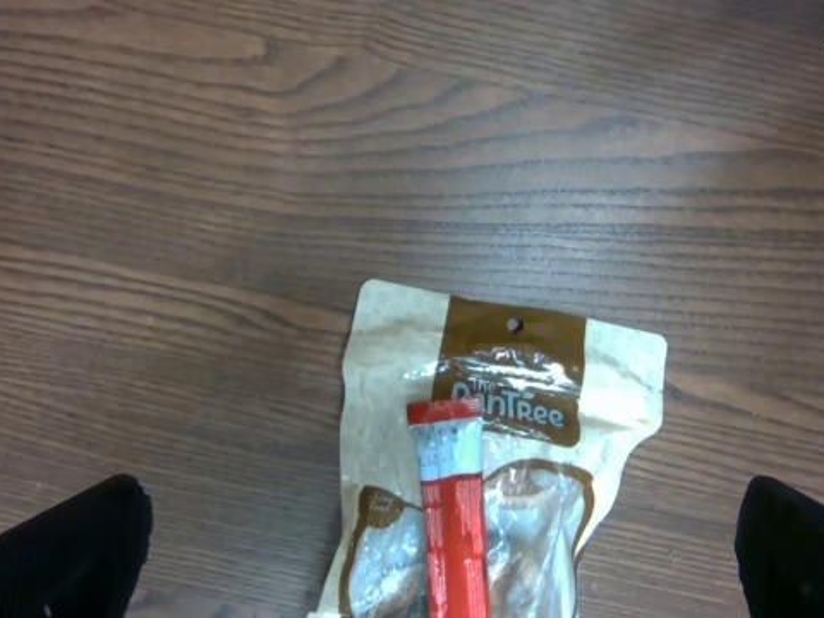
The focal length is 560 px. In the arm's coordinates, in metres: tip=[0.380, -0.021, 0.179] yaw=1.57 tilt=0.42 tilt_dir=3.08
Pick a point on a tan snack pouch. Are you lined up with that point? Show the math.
Tan snack pouch: at (562, 371)
Going straight down, the gripper lands at: (424, 371)
Gap right in the image: about 0.065 m
Gap up in the image: about -0.001 m
Image right, in the arm's axes = (cos(yaw), sin(yaw)) = (cos(1.57), sin(1.57)) = (0.001, 1.000)
Image up, in the arm's axes = (-sin(yaw), cos(yaw)) = (-1.000, 0.001)
Move = gap right * image right + gap up * image up = 0.065 * (0.001, 1.000) + (-0.001) * (-1.000, 0.001) = (0.001, 0.065) m
New position = tip + move = (0.380, -0.021) + (0.001, 0.065) = (0.381, 0.044) m
Length of the move = sqrt(0.001^2 + 0.065^2) = 0.065 m
Lined up (within 0.02 m)? 0.065 >= 0.02, so no
